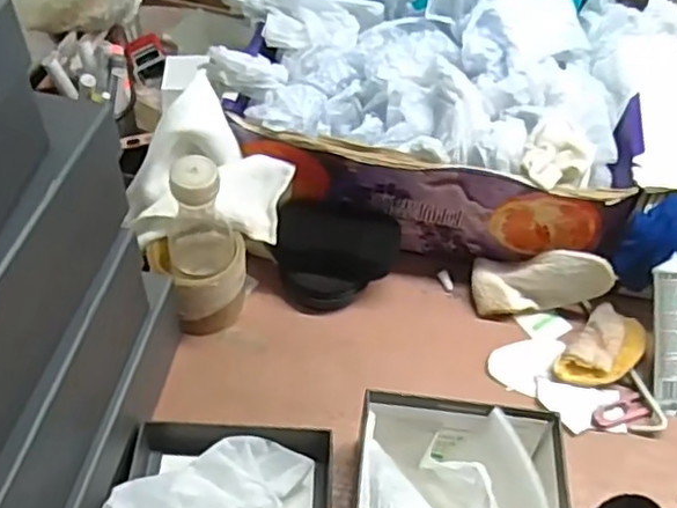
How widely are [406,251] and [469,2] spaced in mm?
274

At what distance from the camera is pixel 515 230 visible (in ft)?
2.29

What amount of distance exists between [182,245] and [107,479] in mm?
223

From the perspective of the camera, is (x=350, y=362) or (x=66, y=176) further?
(x=350, y=362)

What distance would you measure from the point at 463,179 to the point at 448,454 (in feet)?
0.83

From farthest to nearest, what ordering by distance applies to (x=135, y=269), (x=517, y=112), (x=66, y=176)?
(x=517, y=112)
(x=135, y=269)
(x=66, y=176)

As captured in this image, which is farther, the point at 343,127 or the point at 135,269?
the point at 343,127

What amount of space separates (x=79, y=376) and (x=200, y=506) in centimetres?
15.0

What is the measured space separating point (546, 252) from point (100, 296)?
42.9 cm

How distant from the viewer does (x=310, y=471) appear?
1.899ft

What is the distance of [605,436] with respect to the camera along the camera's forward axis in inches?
24.84

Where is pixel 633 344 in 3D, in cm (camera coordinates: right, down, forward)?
(28.5, 8.8, 67.2)

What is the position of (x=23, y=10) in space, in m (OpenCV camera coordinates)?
(-0.334, -0.257, 0.751)

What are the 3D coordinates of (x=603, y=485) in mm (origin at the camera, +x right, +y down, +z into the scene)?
(232, 203, 600)

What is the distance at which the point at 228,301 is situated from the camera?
66.3 centimetres

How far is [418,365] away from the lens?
674mm

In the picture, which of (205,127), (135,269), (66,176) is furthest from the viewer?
(205,127)

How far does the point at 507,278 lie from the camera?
70.6 centimetres

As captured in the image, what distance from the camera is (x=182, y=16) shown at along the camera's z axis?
2.813 feet

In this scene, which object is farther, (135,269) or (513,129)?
(513,129)

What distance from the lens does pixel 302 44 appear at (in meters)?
0.72

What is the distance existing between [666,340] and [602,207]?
0.447ft

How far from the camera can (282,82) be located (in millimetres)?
685
